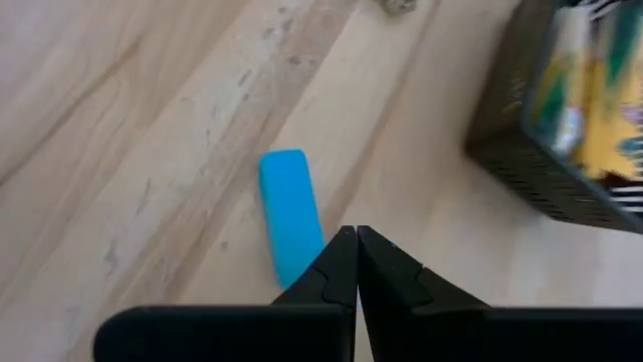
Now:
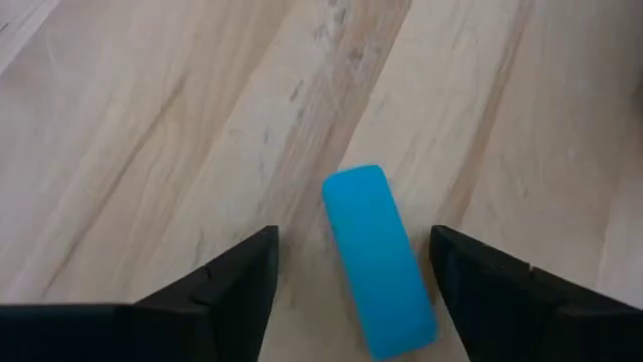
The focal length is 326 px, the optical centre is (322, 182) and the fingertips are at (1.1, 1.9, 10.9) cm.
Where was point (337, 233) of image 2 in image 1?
[267, 201]
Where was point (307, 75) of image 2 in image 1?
[255, 67]
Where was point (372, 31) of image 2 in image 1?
[309, 45]
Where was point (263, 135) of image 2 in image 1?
[212, 108]
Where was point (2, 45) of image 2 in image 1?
out of view
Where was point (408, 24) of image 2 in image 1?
[335, 49]
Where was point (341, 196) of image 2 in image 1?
[273, 171]
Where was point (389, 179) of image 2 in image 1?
[309, 162]
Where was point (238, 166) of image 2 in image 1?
[187, 130]
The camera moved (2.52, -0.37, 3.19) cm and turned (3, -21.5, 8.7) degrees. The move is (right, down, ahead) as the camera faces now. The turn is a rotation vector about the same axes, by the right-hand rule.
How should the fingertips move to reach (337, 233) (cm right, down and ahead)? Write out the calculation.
Match in image 1: (267, 201)
Lens distortion: small
With the camera's turn undone = (267, 201) rotated by (-3, 21.5, -8.7) degrees = (395, 217)
Parallax in x = 395 - 337 = 58 px
Pixels from centre = 395 - 322 = 73 px
Depth = (focal length * move right - pixels from centre * move ahead) / parallax = (326 * 2.52 - 73 * 3.19) / 58 = (821.52 - 232.87) / 58 = 588.65 / 58 = 10.1 cm
Right of the camera = (x - centre x) * depth / focal length = (337 - 322) * 10.1 / 326 = 0.5 cm
Down from the camera = (y - centre y) * depth / focal length = (233 - 182) * 10.1 / 326 = 1.6 cm
From the fingertips = (right, down, depth) - fingertips = (0.5, 1.6, 10.1) - (1.1, 1.9, 10.9) = (-0.6, -0.3, -0.8) cm
Between the fingers? yes
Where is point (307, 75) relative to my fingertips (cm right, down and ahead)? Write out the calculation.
Match in image 1: (255, 67)
Lens distortion: small
With the camera's turn undone = (255, 67) rotated by (-3, 21.5, -8.7) degrees = (363, 89)
Parallax in x = 363 - 307 = 56 px
Pixels from centre = 363 - 322 = 41 px
Depth = (focal length * move right - pixels from centre * move ahead) / parallax = (326 * 2.52 - 41 * 3.19) / 56 = (821.52 - 130.79) / 56 = 690.73 / 56 = 12.3 cm
Right of the camera = (x - centre x) * depth / focal length = (307 - 322) * 12.3 / 326 = -0.6 cm
Down from the camera = (y - centre y) * depth / focal length = (75 - 182) * 12.3 / 326 = -4.0 cm
From the fingertips = (right, down, depth) - fingertips = (-0.6, -4.0, 12.3) - (1.1, 1.9, 10.9) = (-1.7, -5.9, 1.4) cm
Between the fingers? no
